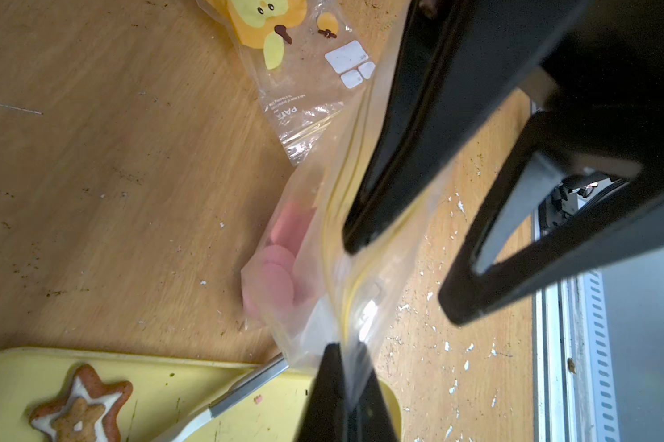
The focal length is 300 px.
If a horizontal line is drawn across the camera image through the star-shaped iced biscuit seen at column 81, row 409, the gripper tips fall above it.
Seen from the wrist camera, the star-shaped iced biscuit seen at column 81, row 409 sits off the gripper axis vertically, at 11 centimeters down.
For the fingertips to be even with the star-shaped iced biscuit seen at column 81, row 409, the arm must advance 5 centimeters.
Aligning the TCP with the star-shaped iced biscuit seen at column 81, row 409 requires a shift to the left.
